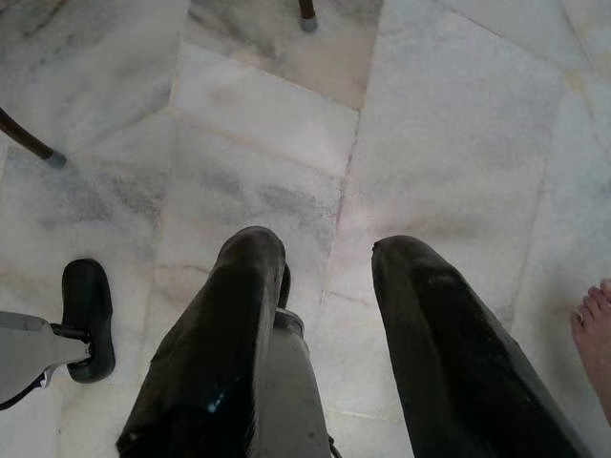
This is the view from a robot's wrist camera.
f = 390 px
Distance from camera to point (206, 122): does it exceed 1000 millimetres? no
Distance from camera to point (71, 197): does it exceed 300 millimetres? yes
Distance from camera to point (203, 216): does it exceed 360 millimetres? yes
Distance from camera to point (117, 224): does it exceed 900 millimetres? no
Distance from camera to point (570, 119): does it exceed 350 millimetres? yes
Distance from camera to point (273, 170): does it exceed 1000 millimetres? no
